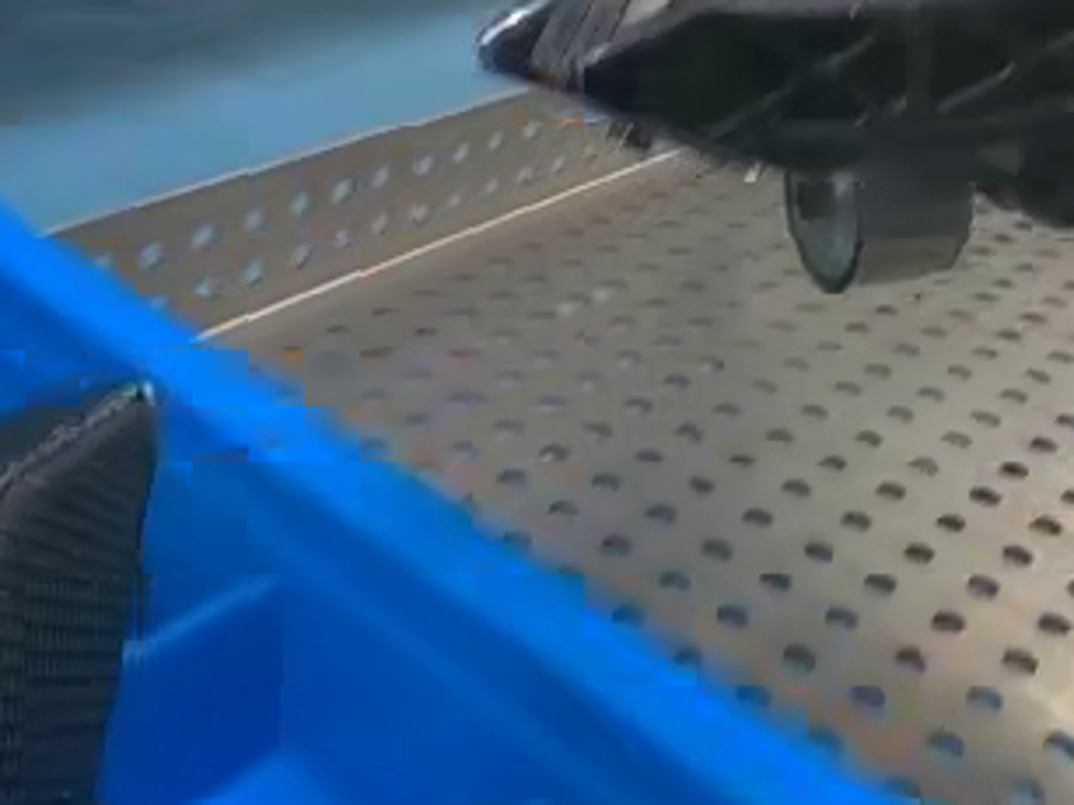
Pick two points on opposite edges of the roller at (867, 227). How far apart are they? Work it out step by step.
Real span ~ 2.9 cm
Edges: (794, 235), (971, 216)
Span in pixels = sqrt((971 - 794)**2 + (235 - 216)**2) = 178 px
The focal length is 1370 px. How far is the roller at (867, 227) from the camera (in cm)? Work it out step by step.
Distance = focal length * real span / span in pixels = 1370 * 2.9 / 178 = 22.3 cm
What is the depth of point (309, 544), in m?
0.195
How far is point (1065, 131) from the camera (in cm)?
17.8
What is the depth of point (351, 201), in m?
0.369
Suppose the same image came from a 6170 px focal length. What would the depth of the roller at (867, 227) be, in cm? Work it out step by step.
Distance = focal length * real span / span in pixels = 6170 * 2.9 / 178 = 100.5 cm
